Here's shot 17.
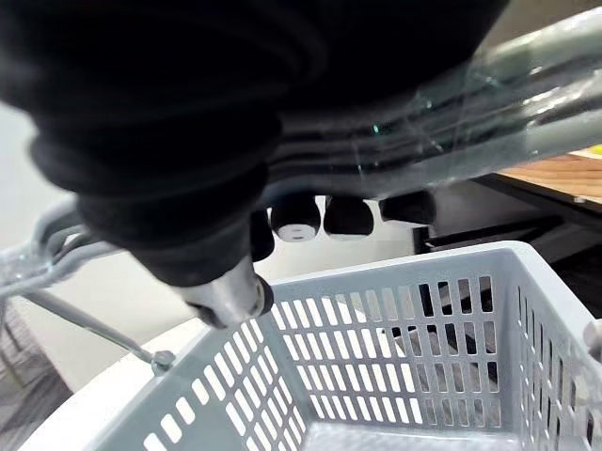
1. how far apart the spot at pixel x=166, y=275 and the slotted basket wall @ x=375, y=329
9.7 inches
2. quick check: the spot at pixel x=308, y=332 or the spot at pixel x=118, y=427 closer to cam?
the spot at pixel x=118, y=427
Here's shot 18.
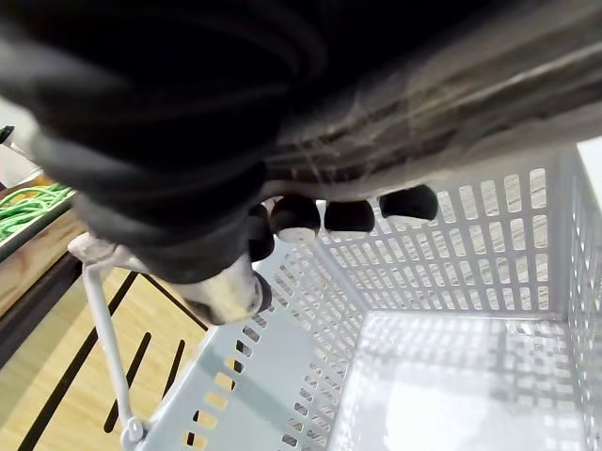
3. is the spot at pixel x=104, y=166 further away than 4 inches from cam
no
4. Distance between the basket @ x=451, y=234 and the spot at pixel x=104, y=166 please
10.6 inches
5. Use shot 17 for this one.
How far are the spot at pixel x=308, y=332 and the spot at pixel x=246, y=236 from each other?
9.7 inches
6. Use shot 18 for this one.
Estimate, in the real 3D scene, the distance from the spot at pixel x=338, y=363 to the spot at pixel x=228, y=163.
12.6 inches
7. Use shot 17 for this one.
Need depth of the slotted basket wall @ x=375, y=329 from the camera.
10.8 inches
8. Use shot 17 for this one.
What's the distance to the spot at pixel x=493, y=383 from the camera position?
9.9 inches
